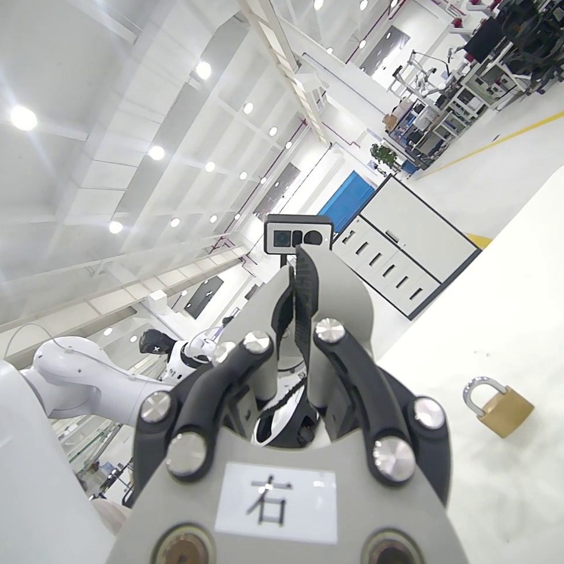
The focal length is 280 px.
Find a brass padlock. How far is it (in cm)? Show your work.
Location: (506, 411)
Endpoints: (481, 421), (508, 387)
Size in pixels = √((508 − 481)² + (421 − 387)²) = 43 px
Real size ≈ 4.1 cm
Depth = focal length × real size / size in pixels = 280 × 4.1 / 43 = 26.7 cm
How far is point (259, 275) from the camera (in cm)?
759.6
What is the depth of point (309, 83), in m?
5.454
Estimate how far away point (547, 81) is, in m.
3.421
